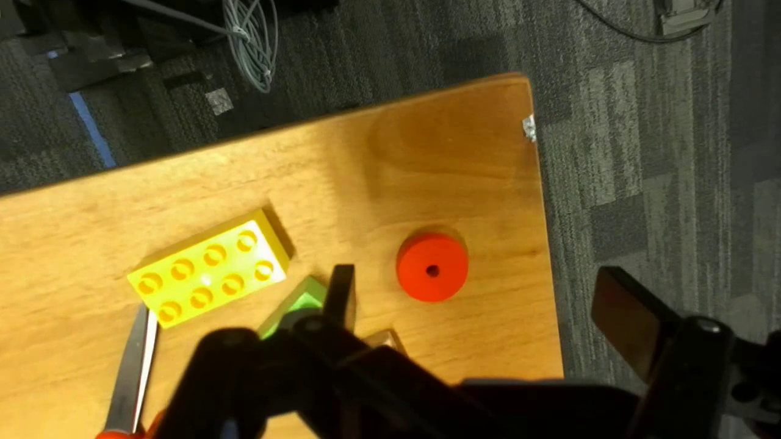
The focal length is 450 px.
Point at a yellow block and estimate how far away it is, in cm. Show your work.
Pixel: (207, 269)
Edge pixels: (141, 299), (280, 240)
Size in pixels = sqrt((280 - 141)^2 + (299 - 240)^2) = 151 px
Physical size ≈ 6.7 cm
Depth = focal length * physical size / size in pixels = 450 * 6.7 / 151 = 20.0 cm
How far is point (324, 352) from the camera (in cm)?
10.4
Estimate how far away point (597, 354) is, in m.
1.360
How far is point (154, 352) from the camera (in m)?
0.234
